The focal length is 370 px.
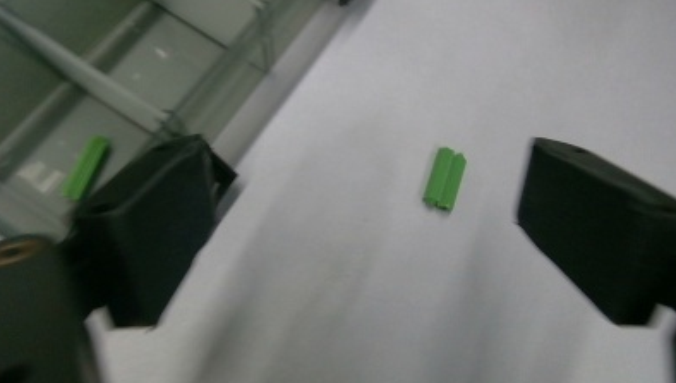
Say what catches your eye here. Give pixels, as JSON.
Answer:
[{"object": "box", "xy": [110, 67]}]

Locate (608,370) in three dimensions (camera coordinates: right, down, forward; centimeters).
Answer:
(10.8, 7.2, 14.6)

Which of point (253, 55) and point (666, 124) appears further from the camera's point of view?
point (666, 124)

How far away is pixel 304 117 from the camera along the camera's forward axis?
0.159m

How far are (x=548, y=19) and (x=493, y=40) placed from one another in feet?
0.116

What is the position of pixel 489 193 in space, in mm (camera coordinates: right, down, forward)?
(66, 1, 159)

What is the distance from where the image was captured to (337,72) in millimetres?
165

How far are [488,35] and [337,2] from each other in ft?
0.247

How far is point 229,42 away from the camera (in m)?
0.155

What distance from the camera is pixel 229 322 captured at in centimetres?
13.5

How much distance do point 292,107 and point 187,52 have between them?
1.99 inches

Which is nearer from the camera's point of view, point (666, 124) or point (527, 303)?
point (527, 303)

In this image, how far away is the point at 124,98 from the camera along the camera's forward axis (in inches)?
4.55

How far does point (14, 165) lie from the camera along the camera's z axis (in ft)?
0.461

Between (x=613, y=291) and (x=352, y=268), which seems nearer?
(x=613, y=291)

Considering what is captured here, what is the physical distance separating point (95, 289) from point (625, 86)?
231 millimetres

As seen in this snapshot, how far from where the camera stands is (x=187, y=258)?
0.082 meters

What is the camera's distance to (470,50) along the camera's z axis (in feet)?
0.579
